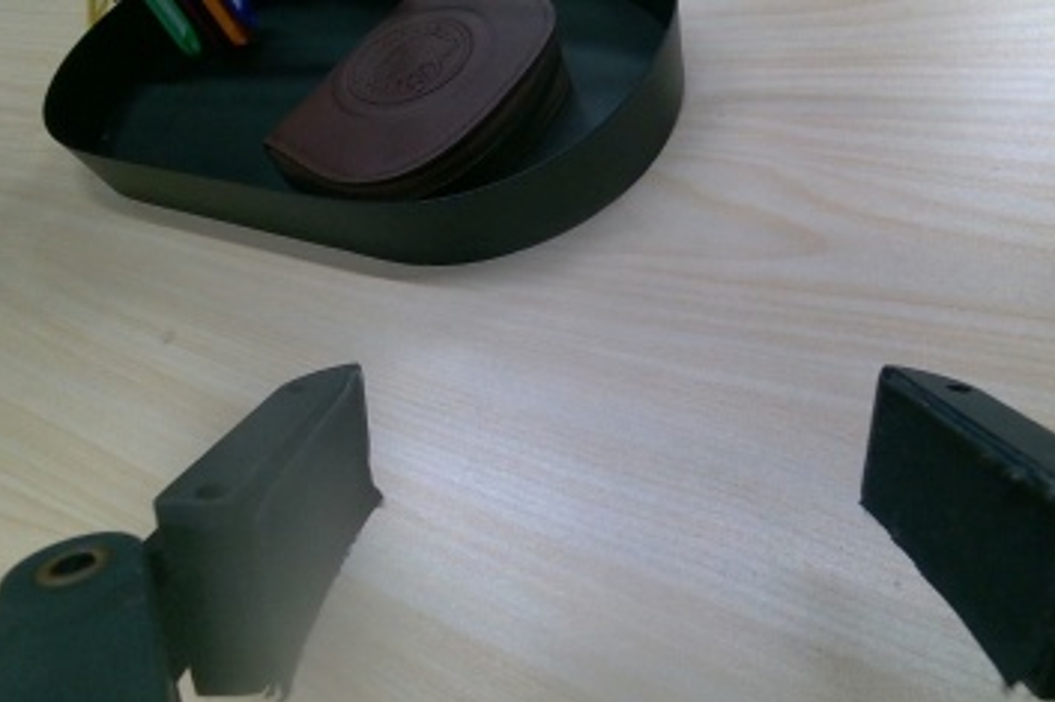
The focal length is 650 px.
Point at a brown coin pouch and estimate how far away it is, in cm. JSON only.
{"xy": [437, 103], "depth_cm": 21.4}
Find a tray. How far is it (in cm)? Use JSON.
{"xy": [159, 117], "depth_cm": 31.6}
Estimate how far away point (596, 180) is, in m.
0.201
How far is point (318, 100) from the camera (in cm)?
23.4
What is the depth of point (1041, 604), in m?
0.068
